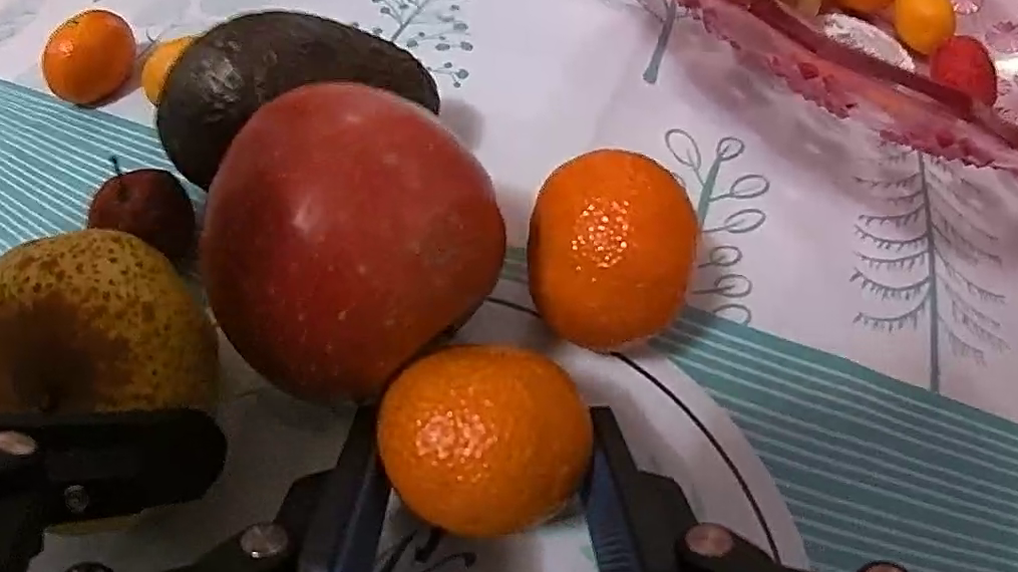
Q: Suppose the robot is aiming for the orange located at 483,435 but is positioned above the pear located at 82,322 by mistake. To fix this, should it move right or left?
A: right
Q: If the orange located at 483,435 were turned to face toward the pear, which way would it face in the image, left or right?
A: left
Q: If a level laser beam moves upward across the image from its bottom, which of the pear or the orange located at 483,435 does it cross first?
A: the orange
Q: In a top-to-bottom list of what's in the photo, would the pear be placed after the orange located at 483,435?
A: no
